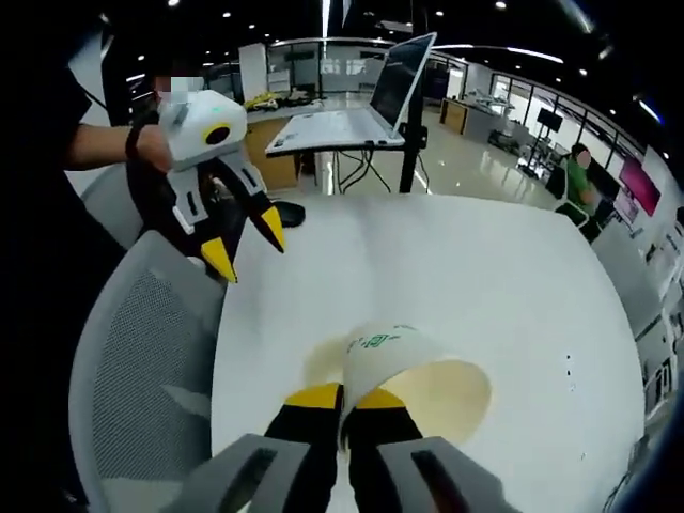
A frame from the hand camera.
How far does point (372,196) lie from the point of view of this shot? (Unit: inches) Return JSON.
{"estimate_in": 20.0}
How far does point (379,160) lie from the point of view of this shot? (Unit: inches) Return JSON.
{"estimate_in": 88.4}
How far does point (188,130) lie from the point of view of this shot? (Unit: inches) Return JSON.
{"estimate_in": 5.4}
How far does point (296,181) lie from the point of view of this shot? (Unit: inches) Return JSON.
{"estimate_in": 72.4}
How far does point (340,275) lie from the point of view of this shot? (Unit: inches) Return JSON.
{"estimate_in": 14.2}
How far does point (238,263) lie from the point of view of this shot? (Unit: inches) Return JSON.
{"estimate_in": 14.8}
